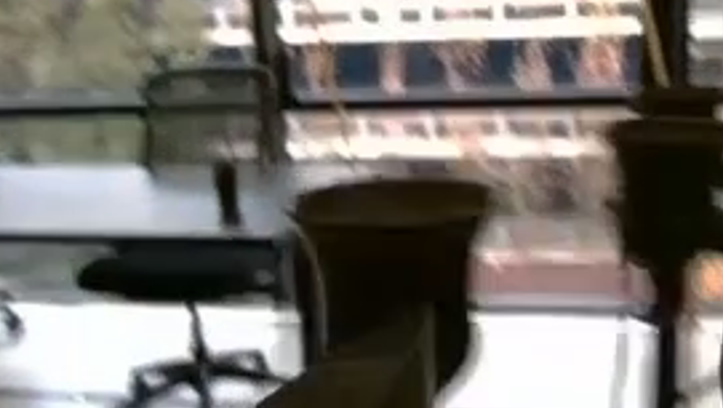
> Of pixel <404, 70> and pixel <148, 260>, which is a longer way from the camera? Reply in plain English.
Pixel <404, 70> is deeper.
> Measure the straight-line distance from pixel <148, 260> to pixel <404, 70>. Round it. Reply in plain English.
Just about 1.3 m.
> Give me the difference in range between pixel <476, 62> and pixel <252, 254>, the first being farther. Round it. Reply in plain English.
Pixel <476, 62> is farther by 0.8 m.
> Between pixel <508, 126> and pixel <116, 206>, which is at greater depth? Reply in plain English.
It's pixel <508, 126>.
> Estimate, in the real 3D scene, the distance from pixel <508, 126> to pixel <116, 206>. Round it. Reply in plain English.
I'd say 1.6 m.
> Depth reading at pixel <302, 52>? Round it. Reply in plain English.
3.4 m.
